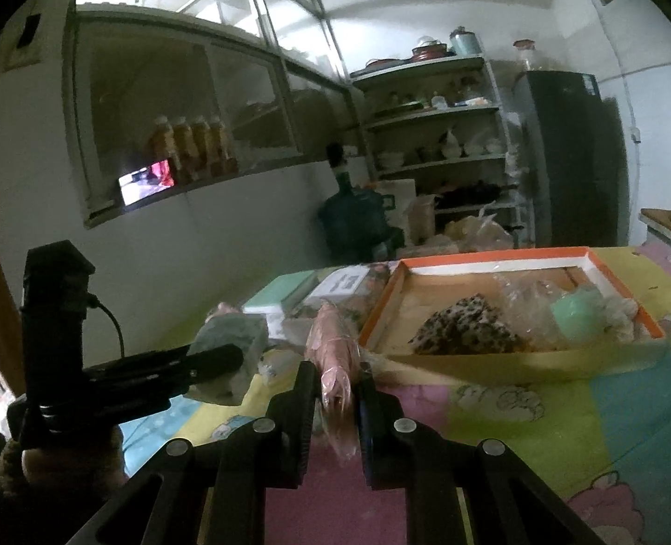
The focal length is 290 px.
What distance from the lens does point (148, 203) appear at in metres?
0.485

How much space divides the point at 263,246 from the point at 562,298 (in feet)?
2.476

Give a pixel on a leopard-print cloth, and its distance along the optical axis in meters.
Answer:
[463, 330], 0.228 meters

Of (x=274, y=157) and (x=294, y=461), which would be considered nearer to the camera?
(x=294, y=461)

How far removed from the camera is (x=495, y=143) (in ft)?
5.157

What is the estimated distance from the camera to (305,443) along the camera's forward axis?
0.234 feet

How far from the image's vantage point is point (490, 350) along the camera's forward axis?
21.2 cm

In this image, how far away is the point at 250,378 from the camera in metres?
0.187

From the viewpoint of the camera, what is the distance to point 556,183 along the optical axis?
4.347 ft

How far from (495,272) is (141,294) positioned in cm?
60.5

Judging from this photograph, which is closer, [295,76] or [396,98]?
[295,76]

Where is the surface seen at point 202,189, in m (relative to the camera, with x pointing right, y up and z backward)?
(-0.320, 0.205, -0.623)

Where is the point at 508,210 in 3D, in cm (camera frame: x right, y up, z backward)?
(123.8, 46.6, -175.7)

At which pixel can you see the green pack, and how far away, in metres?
(231, 384), 0.168 metres

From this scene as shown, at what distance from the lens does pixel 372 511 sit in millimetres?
129

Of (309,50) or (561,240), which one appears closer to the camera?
(561,240)

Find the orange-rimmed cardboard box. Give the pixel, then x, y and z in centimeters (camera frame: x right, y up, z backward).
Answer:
(520, 256), at (26.1, 2.8, -34.5)

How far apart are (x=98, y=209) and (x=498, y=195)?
2141mm

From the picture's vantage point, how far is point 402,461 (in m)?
0.063

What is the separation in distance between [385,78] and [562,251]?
1.976 meters

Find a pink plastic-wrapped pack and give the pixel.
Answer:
(336,363)
